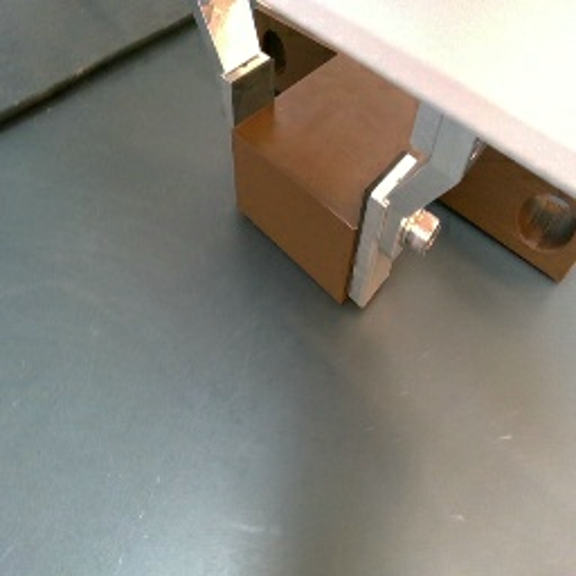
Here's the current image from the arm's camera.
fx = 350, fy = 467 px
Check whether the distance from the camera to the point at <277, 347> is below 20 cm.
Yes
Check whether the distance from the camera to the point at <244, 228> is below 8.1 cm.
No
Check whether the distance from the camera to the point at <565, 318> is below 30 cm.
Yes
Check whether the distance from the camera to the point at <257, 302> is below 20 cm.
Yes
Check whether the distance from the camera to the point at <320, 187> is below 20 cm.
Yes
